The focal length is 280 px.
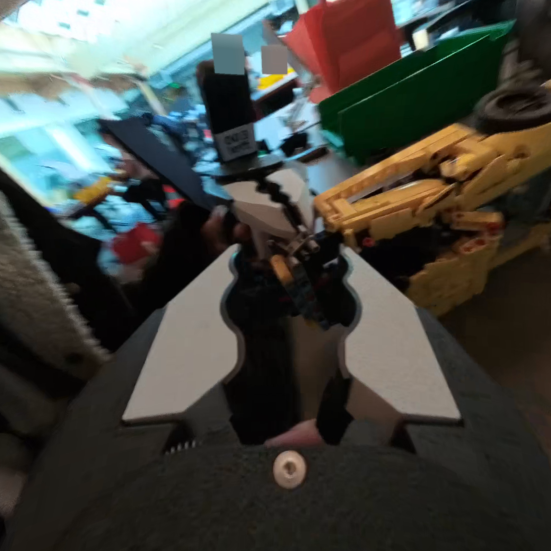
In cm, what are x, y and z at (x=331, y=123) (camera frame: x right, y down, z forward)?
(13.4, -35.1, 64.1)

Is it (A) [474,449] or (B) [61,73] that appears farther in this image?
(B) [61,73]

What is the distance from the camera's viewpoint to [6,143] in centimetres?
479.8

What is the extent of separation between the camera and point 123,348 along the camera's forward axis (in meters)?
0.082

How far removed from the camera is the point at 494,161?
0.136m

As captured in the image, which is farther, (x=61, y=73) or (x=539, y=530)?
(x=61, y=73)

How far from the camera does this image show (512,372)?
163 millimetres

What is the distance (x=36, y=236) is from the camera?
30.1 cm

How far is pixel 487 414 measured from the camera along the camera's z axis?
0.058 m

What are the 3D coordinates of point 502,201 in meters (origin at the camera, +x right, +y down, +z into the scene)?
(0.157, -0.051, 0.181)

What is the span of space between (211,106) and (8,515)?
0.343 meters

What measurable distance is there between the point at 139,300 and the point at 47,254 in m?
0.107

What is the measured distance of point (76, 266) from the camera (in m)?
0.320

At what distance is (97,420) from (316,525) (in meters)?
0.050

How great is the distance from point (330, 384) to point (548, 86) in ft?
0.778

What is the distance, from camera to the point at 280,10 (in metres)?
4.694

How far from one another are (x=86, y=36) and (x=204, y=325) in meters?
6.889

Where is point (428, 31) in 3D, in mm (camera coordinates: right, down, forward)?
(415, -654, 723)

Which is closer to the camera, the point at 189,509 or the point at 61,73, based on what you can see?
the point at 189,509

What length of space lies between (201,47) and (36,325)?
6472 millimetres

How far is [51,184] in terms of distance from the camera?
462.3 centimetres
